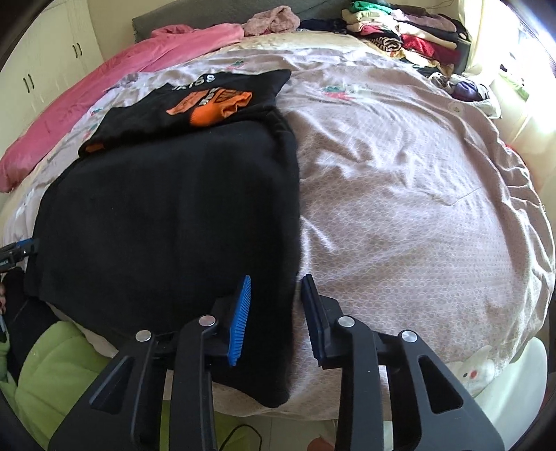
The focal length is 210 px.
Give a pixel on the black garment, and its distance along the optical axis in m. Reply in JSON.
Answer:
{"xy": [173, 215], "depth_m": 0.154}

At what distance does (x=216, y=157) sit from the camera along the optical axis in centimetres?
17.7

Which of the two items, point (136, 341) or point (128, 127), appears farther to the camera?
point (128, 127)

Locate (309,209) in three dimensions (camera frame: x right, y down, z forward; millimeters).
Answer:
(24, -13, 152)

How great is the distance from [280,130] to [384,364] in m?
0.19

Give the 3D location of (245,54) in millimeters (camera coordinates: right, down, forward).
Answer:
(-89, -503, 461)

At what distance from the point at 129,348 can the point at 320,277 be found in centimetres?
10.7

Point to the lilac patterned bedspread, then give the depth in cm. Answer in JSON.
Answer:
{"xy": [399, 207], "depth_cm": 14.0}

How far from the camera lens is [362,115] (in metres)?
0.22

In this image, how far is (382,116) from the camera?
21.9 cm

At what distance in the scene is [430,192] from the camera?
0.15 meters

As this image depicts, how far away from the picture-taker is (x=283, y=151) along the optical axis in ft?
0.54

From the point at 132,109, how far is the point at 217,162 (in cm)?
30.5

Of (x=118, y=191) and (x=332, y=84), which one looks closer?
(x=118, y=191)

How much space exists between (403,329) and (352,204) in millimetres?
93

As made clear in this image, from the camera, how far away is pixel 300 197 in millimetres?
158

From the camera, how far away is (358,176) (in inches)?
6.01

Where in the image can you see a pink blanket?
(104,90)

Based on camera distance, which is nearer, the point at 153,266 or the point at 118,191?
the point at 153,266

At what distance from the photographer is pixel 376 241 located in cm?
12.9
